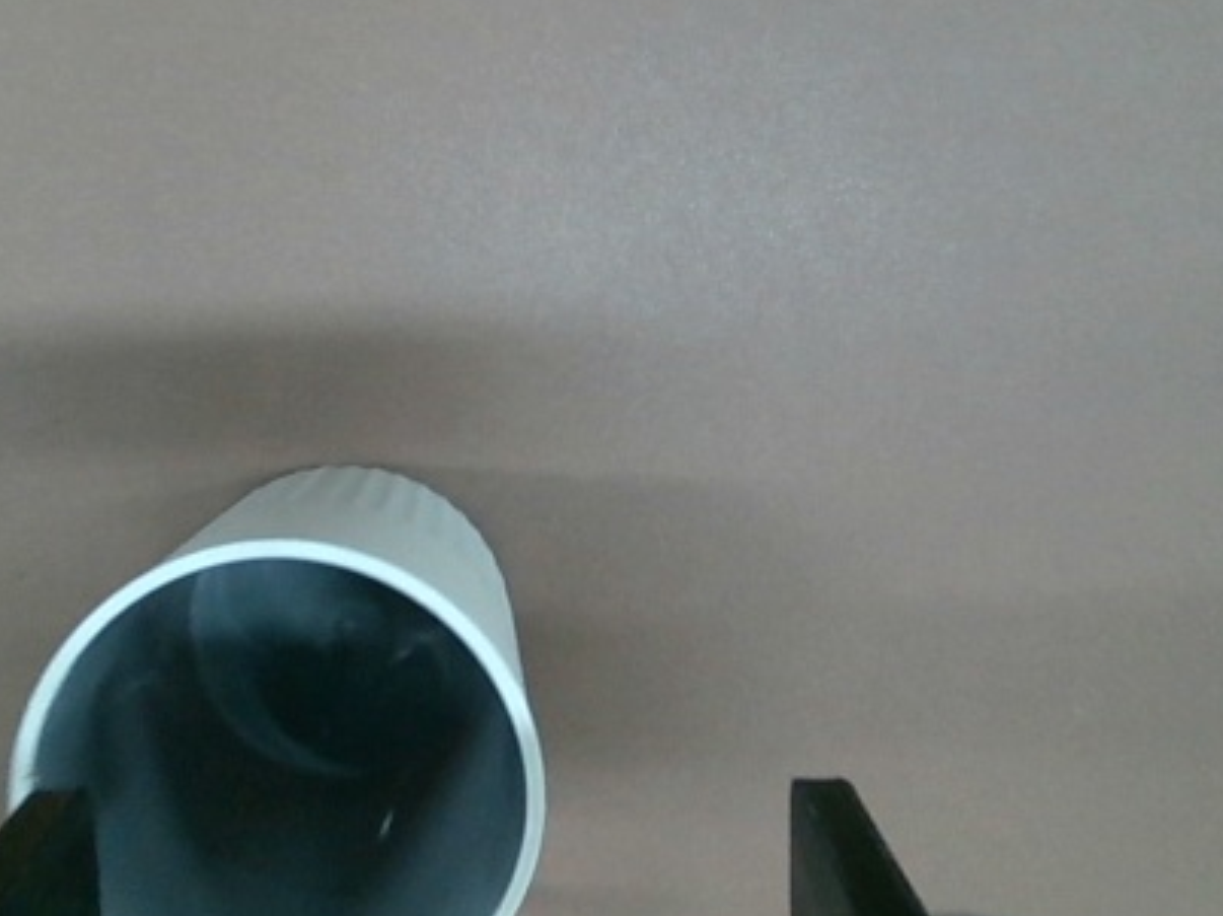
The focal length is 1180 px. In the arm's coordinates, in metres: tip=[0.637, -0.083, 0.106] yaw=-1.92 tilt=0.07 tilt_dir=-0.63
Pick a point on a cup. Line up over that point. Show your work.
Cup: pixel (293, 722)
Going straight down, the gripper lands at: (460, 631)
Gap right in the picture ≈ -0.036 m
Gap up in the picture ≈ -0.020 m
Picture right, in the arm's axes = (cos(yaw), sin(yaw)) = (cos(-1.92), sin(-1.92)) = (-0.342, -0.940)
Picture up, in the arm's axes = (-sin(yaw), cos(yaw)) = (0.940, -0.342)
Move = gap right · picture right + gap up · picture up = -0.036 · (-0.342, -0.940) + (-0.020) · (0.940, -0.342) = (-0.006, 0.041) m
New position = tip + move = (0.637, -0.083) + (-0.006, 0.041) = (0.631, -0.042) m
Length of the move = √((-0.006)² + 0.041²) = 0.041 m
Lined up before moving (within 0.02 m)? 0.041 ≥ 0.02, so no
